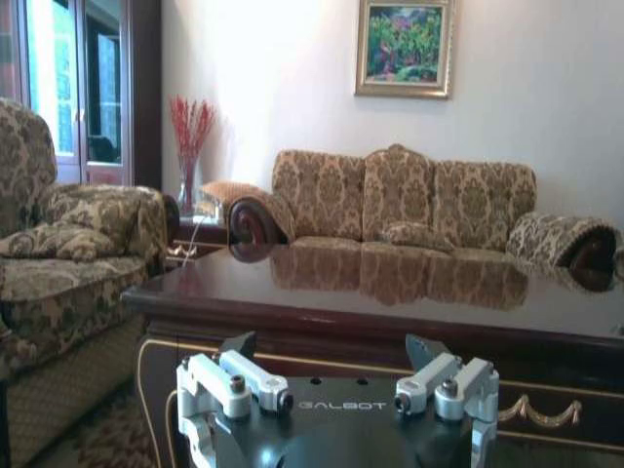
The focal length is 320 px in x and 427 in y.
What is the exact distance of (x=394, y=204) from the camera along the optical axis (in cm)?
245.9

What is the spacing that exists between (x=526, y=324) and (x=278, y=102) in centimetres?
251.0

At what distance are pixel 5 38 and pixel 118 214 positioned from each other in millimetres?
2481

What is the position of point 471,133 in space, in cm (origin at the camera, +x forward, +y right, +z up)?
(269.5, 132.2, 67.2)

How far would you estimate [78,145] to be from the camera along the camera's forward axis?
2623 mm

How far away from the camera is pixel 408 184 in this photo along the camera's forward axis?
97.09 inches

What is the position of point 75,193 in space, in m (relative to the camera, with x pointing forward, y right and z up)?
(1.538, -1.189, 0.162)

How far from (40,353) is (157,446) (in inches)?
17.12

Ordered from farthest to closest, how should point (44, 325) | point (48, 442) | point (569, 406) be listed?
point (48, 442) → point (44, 325) → point (569, 406)

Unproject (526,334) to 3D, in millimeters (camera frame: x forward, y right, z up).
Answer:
(700, 468, -163)

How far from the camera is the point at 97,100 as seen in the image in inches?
103.30

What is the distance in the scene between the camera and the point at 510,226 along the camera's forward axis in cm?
235.7

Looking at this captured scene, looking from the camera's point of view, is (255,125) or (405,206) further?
(255,125)

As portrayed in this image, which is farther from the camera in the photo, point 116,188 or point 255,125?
point 255,125

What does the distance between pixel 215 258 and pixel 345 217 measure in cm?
147.3

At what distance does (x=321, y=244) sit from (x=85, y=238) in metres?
1.24

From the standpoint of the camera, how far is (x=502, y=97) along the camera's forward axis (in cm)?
265.2

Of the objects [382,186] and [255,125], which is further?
[255,125]

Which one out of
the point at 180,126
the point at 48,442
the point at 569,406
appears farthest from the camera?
the point at 180,126

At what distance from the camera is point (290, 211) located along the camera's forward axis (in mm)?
2481

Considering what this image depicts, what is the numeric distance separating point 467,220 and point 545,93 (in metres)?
1.14

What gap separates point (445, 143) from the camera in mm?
2723

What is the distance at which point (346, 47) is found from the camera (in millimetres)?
2753
